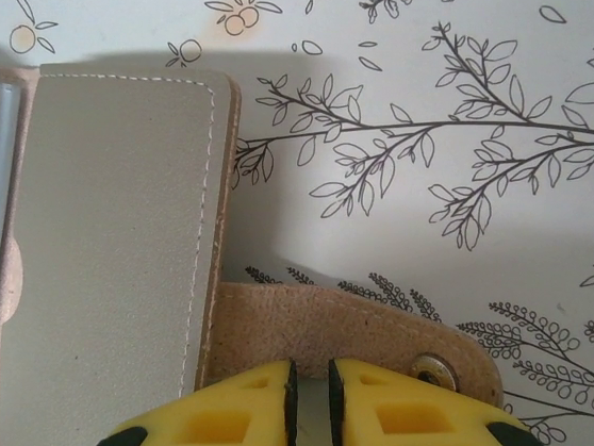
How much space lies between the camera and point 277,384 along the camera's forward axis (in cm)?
7.6

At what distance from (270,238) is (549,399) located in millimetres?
68

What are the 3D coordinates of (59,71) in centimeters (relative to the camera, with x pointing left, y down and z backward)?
(5.4, -3.4, -9.4)

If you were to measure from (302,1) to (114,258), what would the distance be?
0.231ft

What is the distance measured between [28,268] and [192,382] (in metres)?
0.050

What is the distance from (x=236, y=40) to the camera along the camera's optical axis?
0.100 metres

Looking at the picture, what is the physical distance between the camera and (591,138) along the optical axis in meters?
0.080

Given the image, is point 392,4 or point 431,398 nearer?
point 431,398

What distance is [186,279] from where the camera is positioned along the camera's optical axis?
0.257ft

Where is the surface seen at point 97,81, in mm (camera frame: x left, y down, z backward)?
(43, -30, -89)

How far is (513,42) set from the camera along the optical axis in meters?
0.084

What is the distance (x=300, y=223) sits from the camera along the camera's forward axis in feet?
0.314

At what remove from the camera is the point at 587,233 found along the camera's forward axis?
8.1 centimetres

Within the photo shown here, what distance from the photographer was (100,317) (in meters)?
0.087

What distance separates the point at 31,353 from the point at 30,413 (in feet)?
0.047

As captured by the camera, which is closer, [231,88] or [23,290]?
[231,88]

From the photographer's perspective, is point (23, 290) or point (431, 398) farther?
point (23, 290)

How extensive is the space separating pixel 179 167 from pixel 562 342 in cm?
8.3

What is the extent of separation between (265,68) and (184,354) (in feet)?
0.215

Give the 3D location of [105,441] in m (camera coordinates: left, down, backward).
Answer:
(0.027, 0.031, -0.060)

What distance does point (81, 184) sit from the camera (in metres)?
0.089
